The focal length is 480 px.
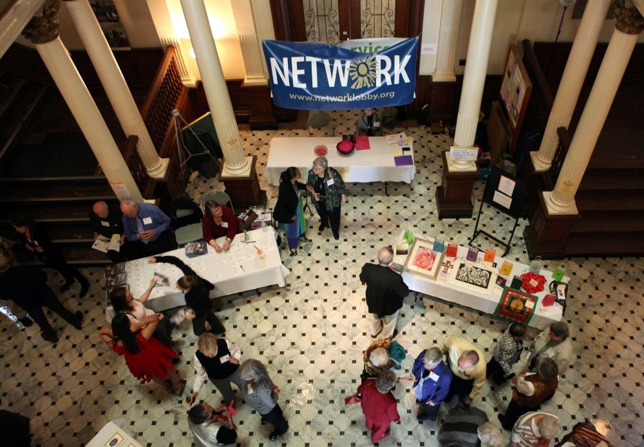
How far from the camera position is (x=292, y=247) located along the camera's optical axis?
7711 millimetres

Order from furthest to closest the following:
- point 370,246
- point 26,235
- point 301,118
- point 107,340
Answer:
point 301,118, point 370,246, point 26,235, point 107,340

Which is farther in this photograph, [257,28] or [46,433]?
[257,28]

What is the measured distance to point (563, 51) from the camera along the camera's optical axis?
28.7 ft

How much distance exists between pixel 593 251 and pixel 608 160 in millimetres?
1454

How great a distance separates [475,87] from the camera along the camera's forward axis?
6.79 metres

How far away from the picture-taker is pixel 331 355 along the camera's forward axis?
6.54 meters

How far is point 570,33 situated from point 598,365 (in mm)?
5867

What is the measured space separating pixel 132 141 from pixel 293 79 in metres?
2.78

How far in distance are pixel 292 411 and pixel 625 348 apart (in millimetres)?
4462

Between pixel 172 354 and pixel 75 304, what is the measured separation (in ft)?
7.94

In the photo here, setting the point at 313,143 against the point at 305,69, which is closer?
the point at 305,69

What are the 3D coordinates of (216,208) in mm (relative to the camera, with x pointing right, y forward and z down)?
(-1464, 6613, -205)

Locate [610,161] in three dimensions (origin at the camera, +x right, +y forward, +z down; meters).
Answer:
(4.48, 7.42, -0.96)

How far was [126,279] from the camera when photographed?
662cm

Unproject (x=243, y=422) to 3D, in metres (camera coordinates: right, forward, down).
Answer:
(-0.98, 5.98, 2.50)

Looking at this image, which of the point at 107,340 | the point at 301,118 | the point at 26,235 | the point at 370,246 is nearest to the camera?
the point at 107,340

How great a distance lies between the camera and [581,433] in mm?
4754

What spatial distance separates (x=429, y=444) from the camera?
18.6ft

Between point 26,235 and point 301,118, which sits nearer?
point 26,235

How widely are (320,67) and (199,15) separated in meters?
1.75

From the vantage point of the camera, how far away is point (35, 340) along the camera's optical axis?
277 inches

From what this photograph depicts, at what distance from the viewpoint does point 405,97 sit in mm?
7086
